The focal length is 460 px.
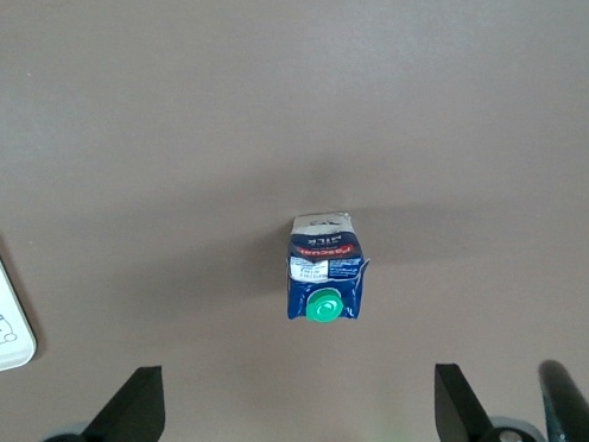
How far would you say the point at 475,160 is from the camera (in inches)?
22.72

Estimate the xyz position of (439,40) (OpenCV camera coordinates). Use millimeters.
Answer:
(178, -220, 542)

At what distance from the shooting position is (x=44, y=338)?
2.281 feet

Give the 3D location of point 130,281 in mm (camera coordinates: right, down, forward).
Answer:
(-228, 83, 661)

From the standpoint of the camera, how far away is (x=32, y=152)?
62.2cm

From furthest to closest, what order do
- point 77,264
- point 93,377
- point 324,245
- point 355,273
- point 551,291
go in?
point 93,377
point 77,264
point 551,291
point 324,245
point 355,273

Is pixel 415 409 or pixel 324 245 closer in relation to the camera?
pixel 324 245

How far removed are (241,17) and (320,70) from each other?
114mm

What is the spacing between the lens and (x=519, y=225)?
0.594 meters

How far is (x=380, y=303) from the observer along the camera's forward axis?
2.100 feet

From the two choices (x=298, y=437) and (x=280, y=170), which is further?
(x=298, y=437)

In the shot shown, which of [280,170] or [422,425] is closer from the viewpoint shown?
[280,170]

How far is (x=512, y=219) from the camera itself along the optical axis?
23.34 inches

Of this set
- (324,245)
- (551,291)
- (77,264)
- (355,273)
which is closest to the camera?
(355,273)

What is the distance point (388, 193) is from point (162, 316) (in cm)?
36.3

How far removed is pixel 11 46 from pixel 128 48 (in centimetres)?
14.8

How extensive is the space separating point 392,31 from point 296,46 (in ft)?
0.391

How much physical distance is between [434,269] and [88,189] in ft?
1.565

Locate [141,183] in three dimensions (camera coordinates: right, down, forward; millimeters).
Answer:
(-200, -50, 622)

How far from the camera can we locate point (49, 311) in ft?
2.242

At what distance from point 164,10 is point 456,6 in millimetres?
354

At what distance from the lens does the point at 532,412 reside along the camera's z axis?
667mm

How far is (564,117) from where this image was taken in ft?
1.813
